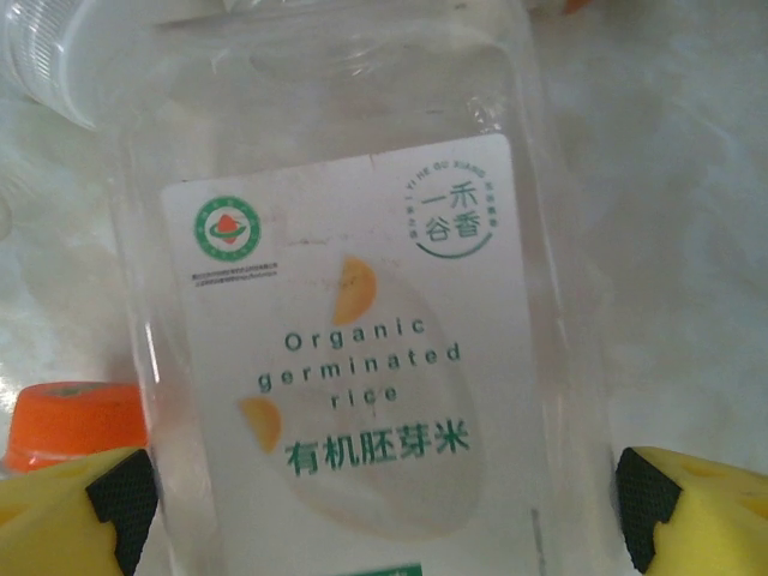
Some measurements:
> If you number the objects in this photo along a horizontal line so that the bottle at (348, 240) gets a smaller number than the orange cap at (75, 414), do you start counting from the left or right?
right
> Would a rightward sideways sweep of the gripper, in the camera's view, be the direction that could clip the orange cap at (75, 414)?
no
